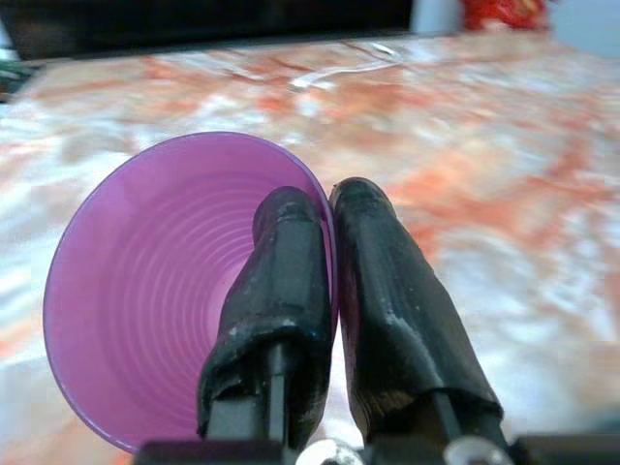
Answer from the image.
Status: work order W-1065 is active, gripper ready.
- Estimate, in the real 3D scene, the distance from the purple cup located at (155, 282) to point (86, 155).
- 361mm
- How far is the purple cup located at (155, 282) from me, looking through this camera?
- 123mm
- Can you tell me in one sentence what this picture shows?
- Two black gripper fingers pinch the rim of a purple cup above a blurry white and orange marbled surface.
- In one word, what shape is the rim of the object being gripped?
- Round
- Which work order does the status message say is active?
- Work order W-1065
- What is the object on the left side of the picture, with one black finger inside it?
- A purple cup
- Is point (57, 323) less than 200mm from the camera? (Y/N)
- Y
